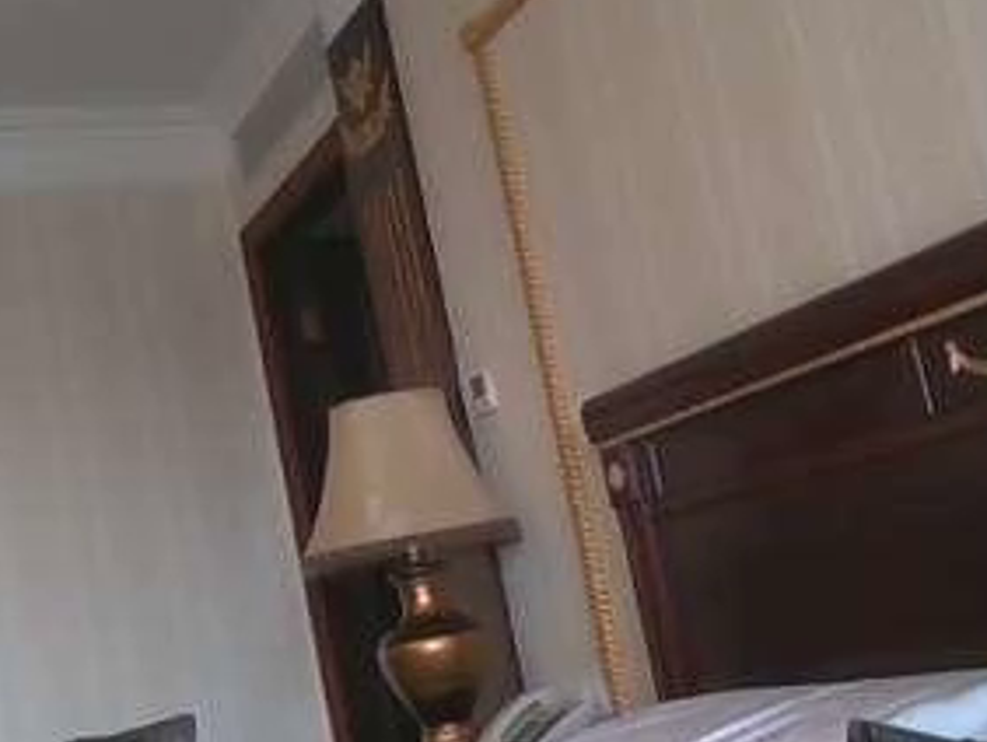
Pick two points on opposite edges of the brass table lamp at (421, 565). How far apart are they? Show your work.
Real size ≈ 61.0 cm
Edges: (336, 411), (485, 680)
Size in the image = sqrt((485 - 336)^2 + (680 - 411)^2) = 308 px
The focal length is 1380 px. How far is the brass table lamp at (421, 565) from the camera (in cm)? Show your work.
Distance from the camera = focal length * real size / size in the image = 1380 * 61.0 / 308 = 273.3 cm
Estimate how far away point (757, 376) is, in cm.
199.2
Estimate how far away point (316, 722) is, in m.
3.92
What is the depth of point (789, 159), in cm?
196.4
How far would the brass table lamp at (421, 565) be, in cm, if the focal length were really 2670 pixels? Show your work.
Distance from the camera = focal length * real size / size in the image = 2670 * 61.0 / 308 = 528.8 cm
